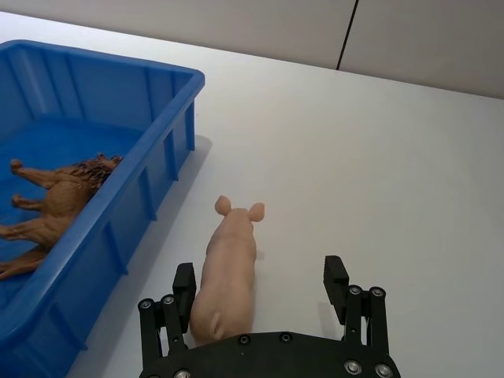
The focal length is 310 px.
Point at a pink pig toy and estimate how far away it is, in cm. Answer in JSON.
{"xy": [223, 307], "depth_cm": 15.3}
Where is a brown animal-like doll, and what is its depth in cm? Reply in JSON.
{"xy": [71, 185], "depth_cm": 20.4}
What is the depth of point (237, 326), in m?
0.152
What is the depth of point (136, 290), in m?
0.192
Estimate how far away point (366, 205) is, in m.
0.273
